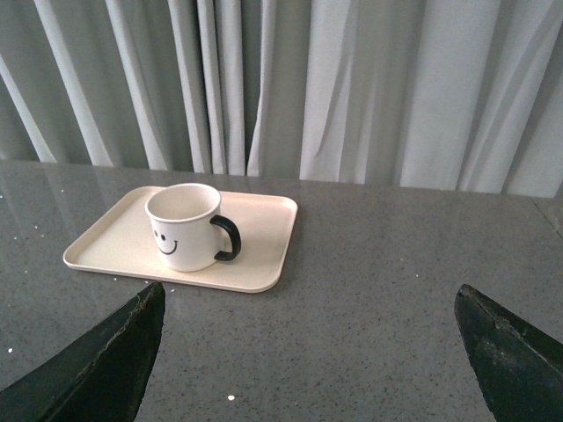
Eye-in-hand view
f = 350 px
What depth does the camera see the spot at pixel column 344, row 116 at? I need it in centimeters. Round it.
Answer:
59 centimeters
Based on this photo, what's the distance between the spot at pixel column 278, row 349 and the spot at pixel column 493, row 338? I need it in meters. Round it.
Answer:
0.31 meters
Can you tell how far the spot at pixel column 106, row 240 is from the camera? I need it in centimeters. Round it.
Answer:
53 centimeters
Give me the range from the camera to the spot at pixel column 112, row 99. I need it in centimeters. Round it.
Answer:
71 centimeters
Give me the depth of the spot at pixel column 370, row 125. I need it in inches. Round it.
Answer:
24 inches
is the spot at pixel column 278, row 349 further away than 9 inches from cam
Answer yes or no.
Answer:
yes
